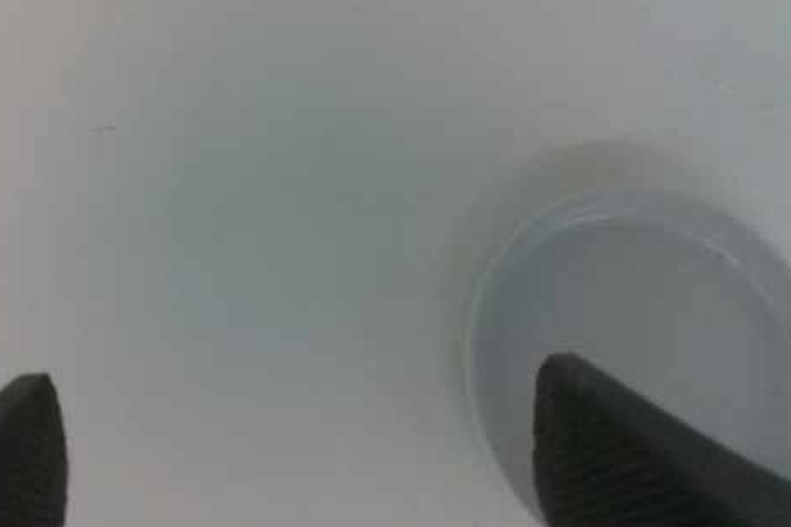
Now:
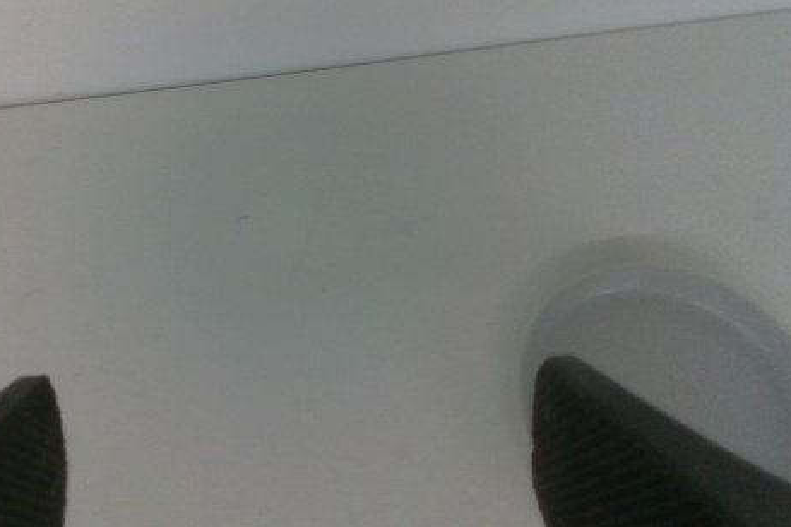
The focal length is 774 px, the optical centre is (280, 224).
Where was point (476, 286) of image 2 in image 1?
[425, 215]
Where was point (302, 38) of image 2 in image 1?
out of view
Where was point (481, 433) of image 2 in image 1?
[424, 410]
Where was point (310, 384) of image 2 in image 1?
[208, 352]
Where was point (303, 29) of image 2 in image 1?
out of view
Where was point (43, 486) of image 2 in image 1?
on the gripper
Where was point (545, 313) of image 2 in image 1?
[509, 251]
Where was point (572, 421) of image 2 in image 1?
on the gripper
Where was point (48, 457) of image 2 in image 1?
on the gripper
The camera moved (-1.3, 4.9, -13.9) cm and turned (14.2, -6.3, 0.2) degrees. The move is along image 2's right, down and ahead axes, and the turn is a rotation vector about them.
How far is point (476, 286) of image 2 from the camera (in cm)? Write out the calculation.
Match in image 1: (425, 215)
Lens distortion: small
Corrected for the turn = (425, 215) rotated by (-14.2, 6.3, -0.2) degrees = (522, 412)
Shift in y = 412 - 286 = 126 px
Pixels from centre = 412 - 224 = 188 px
Depth = (focal length × move down - pixels from centre × move ahead) / shift = (774 × 4.9 - 188 × (-13.9)) / 126 = (3792.6 - (-2613.2)) / 126 = 6405.8 / 126 = 50.8 cm
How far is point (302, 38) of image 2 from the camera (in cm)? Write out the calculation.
Match in image 1: out of view, so can't triangulate
Depth ≈ 56.0 cm
